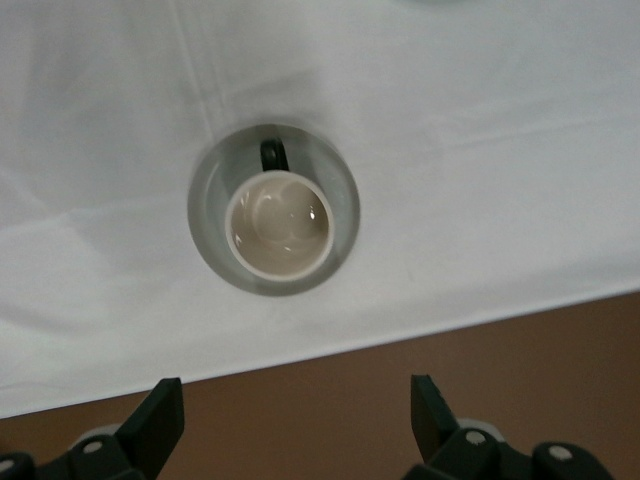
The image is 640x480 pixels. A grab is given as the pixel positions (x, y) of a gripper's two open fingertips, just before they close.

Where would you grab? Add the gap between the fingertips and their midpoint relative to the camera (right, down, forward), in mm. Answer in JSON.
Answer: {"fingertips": [[227, 189], [250, 209]], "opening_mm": 28, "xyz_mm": [-79, -40, 366]}

